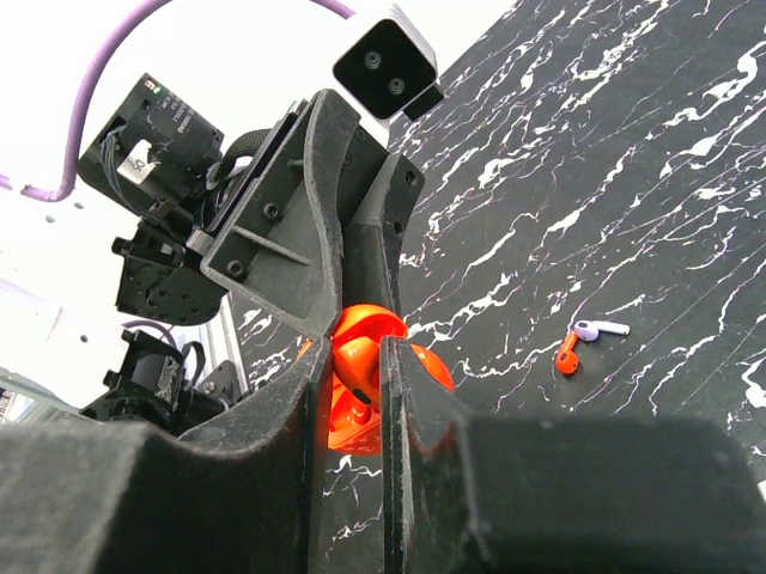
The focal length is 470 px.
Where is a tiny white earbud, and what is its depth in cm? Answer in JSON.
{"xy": [589, 329], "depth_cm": 31.0}
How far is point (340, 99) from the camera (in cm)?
21.2
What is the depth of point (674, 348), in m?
0.28
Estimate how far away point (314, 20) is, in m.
0.62
